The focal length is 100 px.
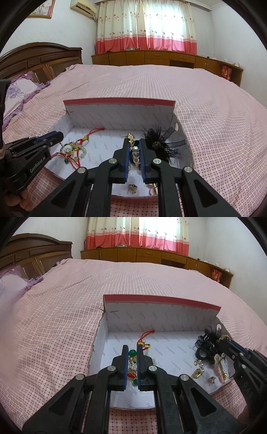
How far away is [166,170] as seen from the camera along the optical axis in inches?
2.56

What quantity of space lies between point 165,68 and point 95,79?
2.061ft

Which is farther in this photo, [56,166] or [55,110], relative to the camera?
[55,110]

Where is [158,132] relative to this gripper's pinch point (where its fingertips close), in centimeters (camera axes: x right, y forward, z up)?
(4.4, 4.7, 0.6)

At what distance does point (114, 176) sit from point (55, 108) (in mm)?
441

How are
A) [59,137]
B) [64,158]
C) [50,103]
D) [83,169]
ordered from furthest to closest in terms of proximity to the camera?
[50,103] → [64,158] → [59,137] → [83,169]

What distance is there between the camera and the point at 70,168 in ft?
0.500

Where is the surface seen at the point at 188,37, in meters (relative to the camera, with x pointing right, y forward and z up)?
(1.329, 1.642, 1.873)

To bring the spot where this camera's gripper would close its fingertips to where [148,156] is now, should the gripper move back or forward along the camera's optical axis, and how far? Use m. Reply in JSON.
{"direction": "back", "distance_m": 0.044}

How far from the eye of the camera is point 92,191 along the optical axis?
0.044 metres

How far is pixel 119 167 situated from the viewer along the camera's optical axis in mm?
73

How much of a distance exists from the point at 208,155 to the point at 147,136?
0.441 feet

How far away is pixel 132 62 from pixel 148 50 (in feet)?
1.360

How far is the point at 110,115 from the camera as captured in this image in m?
0.231

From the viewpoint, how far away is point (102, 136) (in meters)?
0.234

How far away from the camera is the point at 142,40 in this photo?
1.830m

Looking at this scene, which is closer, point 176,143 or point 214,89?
point 176,143

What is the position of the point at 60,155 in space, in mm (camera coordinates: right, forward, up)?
(-165, 175, -88)

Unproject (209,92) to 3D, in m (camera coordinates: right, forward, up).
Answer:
(0.380, 0.401, 0.115)

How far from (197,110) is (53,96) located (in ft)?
2.417

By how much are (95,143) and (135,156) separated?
5.28 inches

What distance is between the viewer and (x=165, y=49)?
1965mm

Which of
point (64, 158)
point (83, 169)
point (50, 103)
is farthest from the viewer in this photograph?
point (50, 103)

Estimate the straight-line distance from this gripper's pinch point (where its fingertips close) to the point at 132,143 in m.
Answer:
0.012

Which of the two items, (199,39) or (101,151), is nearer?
(101,151)

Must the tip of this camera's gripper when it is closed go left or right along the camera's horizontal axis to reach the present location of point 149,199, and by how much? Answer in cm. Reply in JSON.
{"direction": "right", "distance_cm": 1.8}

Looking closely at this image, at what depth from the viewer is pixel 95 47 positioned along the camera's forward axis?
1.880 meters
